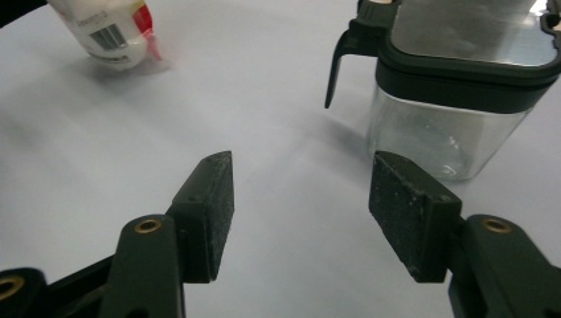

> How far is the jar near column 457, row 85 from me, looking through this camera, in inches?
The depth is 4.9 inches.
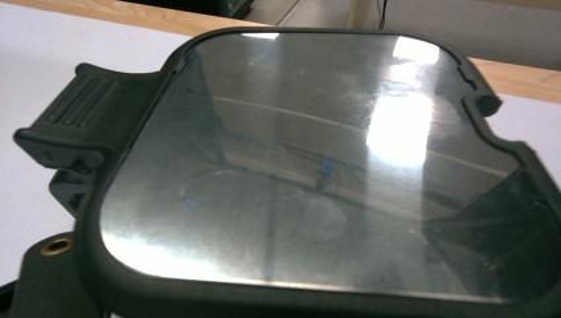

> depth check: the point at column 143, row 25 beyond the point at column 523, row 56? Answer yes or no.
no
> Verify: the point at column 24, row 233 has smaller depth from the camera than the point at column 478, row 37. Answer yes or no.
yes
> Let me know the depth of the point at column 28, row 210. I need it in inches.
Around 5.8 inches.
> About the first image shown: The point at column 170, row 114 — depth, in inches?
Maybe 10.1 inches.
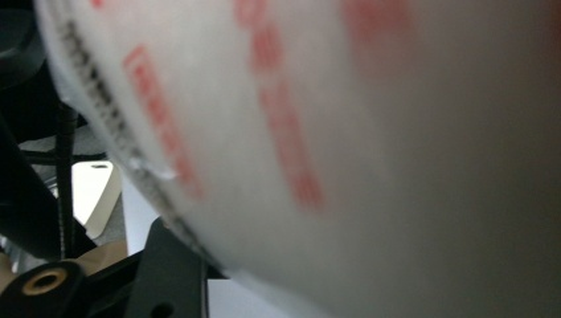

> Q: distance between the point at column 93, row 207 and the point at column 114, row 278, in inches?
Around 41.7 inches, point to point.
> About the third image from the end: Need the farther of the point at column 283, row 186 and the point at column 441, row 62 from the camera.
The point at column 283, row 186 is further away.
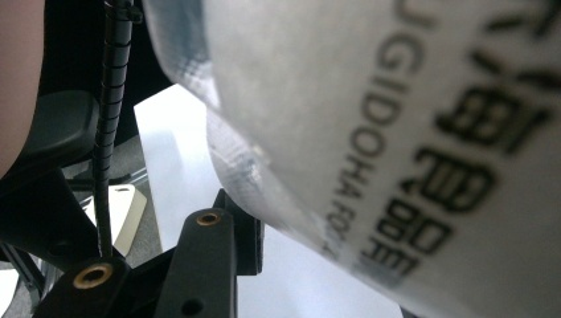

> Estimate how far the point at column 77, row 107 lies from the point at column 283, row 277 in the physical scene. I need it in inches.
Estimated: 8.9 inches.
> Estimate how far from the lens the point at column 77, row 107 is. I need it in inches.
The camera is 9.8 inches from the point at column 77, row 107.
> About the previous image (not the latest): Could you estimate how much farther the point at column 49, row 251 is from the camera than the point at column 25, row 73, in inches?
I'd say 4.6 inches.
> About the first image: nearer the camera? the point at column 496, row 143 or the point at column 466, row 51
The point at column 466, row 51 is closer to the camera.
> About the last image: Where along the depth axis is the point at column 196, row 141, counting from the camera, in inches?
12.1 inches from the camera.
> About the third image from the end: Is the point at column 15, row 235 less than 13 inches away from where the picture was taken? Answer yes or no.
yes
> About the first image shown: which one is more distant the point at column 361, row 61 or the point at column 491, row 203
That's the point at column 361, row 61.
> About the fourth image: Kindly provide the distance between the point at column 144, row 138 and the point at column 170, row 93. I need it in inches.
Somewhere around 2.8 inches.
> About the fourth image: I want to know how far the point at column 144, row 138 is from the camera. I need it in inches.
It's about 13.2 inches away.
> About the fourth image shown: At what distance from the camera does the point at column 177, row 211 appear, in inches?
Estimated at 10.3 inches.
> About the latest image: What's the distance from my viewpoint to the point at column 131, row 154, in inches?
Roughly 52.0 inches.
